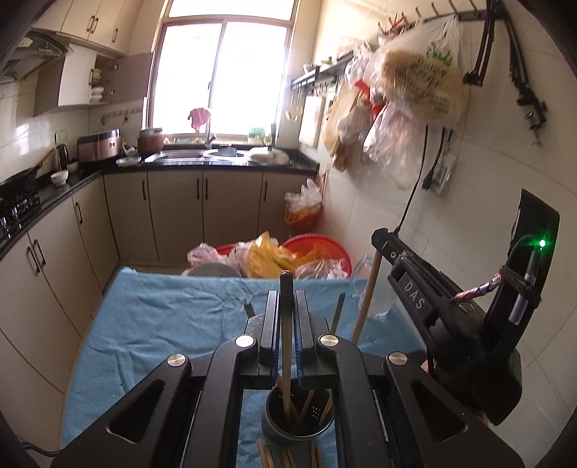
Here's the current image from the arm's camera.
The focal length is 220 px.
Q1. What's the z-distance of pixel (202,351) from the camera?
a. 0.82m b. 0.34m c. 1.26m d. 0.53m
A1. b. 0.34m

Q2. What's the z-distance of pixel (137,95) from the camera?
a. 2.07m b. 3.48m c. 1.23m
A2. c. 1.23m

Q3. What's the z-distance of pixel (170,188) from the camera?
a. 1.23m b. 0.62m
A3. a. 1.23m

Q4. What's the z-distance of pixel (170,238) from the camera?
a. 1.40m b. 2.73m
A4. a. 1.40m

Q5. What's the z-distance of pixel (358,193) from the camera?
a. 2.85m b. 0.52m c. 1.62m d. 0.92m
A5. d. 0.92m

